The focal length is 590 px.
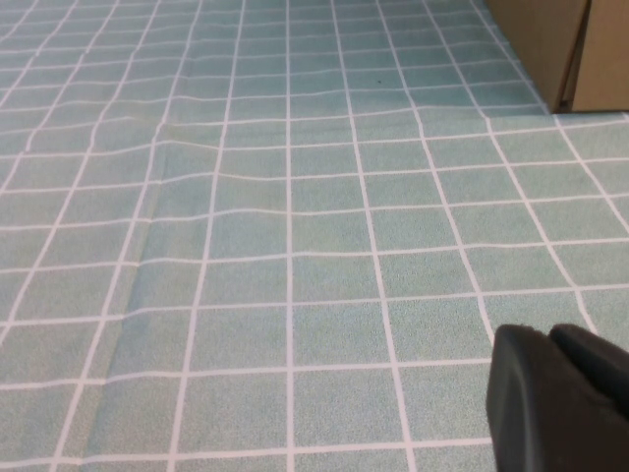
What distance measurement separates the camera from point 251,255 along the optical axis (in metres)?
0.33

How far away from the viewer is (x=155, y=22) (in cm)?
57.7

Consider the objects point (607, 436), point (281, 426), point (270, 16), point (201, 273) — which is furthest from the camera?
point (270, 16)

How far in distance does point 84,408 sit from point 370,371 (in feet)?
0.41

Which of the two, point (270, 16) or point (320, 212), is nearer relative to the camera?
point (320, 212)

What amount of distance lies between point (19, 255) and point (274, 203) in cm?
14.6

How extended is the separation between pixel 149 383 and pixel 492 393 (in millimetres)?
187

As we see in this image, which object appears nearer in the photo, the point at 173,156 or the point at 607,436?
the point at 607,436

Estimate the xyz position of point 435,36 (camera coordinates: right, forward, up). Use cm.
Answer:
(11.1, 52.3, 18.1)

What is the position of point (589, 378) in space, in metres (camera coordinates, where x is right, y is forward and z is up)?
(0.043, 0.092, -0.021)

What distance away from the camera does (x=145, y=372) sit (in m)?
0.27

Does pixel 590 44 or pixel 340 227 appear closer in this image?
pixel 340 227

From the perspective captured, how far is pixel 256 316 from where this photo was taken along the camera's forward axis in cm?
29.3

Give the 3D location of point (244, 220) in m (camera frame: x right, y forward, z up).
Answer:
(-0.038, 0.348, 0.014)

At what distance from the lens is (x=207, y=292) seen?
0.31 meters

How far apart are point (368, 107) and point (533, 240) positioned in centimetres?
17.0

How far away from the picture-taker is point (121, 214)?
0.36 metres

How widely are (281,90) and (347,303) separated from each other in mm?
228

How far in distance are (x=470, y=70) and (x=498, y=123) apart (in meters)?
0.08

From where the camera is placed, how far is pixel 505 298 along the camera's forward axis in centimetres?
29.5

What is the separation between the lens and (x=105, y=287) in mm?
312

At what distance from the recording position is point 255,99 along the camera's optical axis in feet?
1.50

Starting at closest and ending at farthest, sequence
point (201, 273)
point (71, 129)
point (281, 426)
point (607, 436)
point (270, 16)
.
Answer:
point (607, 436) → point (281, 426) → point (201, 273) → point (71, 129) → point (270, 16)
